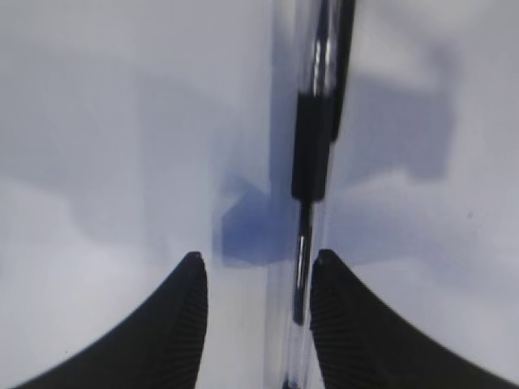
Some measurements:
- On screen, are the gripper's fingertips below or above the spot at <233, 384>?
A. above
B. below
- A
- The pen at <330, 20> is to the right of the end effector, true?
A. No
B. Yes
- B
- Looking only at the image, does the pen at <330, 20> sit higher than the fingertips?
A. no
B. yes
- B
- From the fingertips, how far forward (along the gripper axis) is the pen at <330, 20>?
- 0.011m
